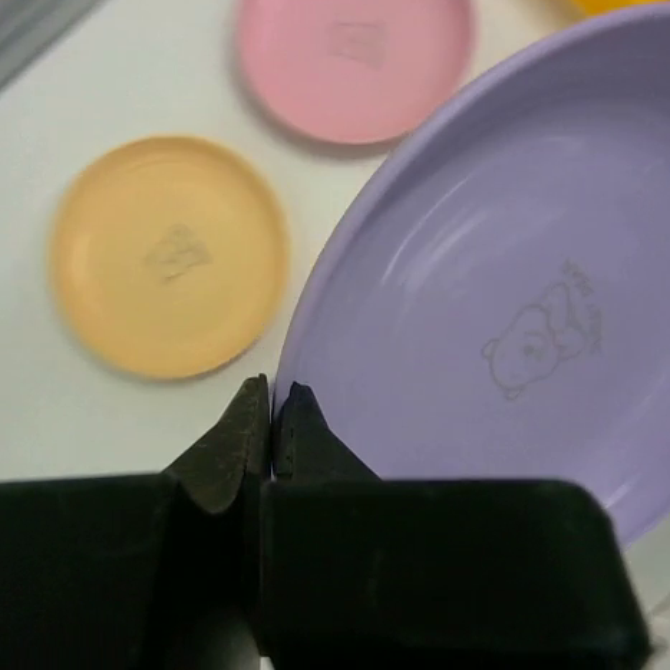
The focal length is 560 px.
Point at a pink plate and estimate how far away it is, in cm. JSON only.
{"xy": [349, 60], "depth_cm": 48.0}
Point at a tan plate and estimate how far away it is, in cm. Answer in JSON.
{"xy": [168, 247], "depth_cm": 47.4}
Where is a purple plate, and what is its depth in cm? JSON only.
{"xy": [534, 300], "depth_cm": 18.0}
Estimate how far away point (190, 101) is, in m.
0.49
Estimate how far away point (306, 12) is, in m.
0.48
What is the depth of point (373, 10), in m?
0.48
